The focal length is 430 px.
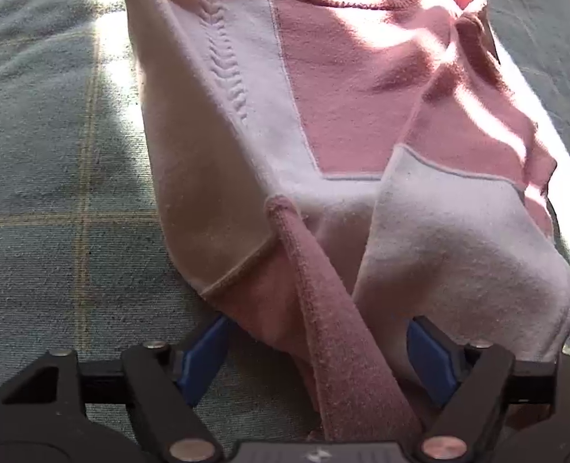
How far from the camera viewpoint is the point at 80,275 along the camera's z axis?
0.787ft

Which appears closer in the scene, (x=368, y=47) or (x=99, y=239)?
(x=99, y=239)

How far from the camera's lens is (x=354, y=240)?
0.622 feet

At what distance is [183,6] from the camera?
0.293 meters

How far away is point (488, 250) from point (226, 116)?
12.8cm

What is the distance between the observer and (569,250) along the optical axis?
0.343m

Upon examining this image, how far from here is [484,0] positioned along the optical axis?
0.330 meters

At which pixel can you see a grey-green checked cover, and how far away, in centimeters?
(7, 156), 24.7 centimeters

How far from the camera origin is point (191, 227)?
7.74 inches

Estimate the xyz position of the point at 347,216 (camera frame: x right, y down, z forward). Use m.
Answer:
(0.028, -0.007, 0.190)

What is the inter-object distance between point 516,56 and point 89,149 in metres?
0.438

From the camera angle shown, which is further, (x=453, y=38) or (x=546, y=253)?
(x=453, y=38)

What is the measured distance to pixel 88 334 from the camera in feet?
0.761

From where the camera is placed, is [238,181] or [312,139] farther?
[312,139]

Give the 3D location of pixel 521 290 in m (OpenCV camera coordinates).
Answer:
(0.108, 0.028, 0.175)

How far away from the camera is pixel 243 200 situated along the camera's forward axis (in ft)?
0.554

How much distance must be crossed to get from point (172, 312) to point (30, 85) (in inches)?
7.85

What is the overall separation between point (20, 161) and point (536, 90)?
0.490 metres
